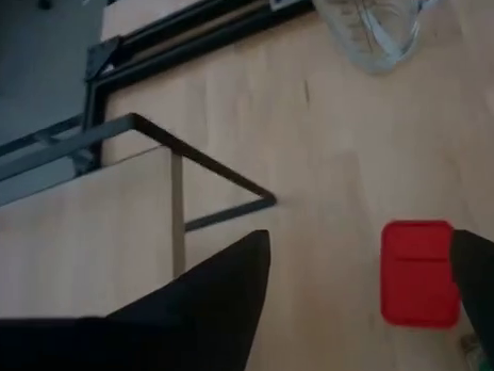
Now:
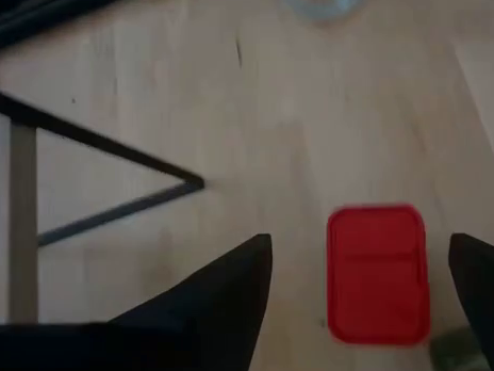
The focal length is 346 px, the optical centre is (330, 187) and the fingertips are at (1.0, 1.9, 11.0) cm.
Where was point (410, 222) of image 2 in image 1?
[446, 233]
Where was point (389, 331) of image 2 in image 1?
[428, 316]
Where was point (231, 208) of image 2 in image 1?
[299, 220]
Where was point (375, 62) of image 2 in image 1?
[420, 105]
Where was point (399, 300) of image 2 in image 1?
[436, 292]
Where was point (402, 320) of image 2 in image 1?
[439, 308]
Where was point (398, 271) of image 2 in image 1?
[437, 270]
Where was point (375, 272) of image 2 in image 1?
[418, 270]
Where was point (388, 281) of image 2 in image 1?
[428, 277]
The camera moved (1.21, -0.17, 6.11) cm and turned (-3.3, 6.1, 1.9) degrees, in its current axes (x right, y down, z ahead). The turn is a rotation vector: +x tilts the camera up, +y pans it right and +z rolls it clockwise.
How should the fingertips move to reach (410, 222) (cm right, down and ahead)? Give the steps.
In image 1: (446, 233)
Lens distortion: small, but the shift is too small to rely on once the turn is undone
Depth ≈ 15.4 cm
Right of the camera = (x − centre x) × depth ÷ focal length = (410 − 330) × 15.4 ÷ 346 = 3.6 cm
Down from the camera = (y − centre y) × depth ÷ focal length = (222 − 187) × 15.4 ÷ 346 = 1.6 cm
Offset = (right, down, depth) − fingertips = (3.6, 1.6, 15.4) − (1.0, 1.9, 11.0) = (2.6, -0.3, 4.4) cm
Would closing now pinch that exact spot? no
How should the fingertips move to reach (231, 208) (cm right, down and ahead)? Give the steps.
In image 1: (299, 220)
Lens distortion: small
Without the rotation = (299, 220) rotated by (3.3, -6.1, -1.9) degrees = (262, 202)
Parallax in x = 262 − 231 = 31 px
Pixels from centre = 262 − 330 = -68 px
Depth = (focal length × move right − pixels from centre × move ahead) ÷ parallax = (346 × 1.21 − (-68) × 6.11) ÷ 31 = (418.66 − (-415.48)) ÷ 31 = 834.14 ÷ 31 = 26.9 cm
Right of the camera = (x − centre x) × depth ÷ focal length = (231 − 330) × 26.9 ÷ 346 = -7.7 cm
Down from the camera = (y − centre y) × depth ÷ focal length = (208 − 187) × 26.9 ÷ 346 = 1.6 cm
Offset = (right, down, depth) − fingertips = (-7.7, 1.6, 26.9) − (1.0, 1.9, 11.0) = (-8.7, -0.3, 15.9) cm
Would closing now pinch that exact spot? no
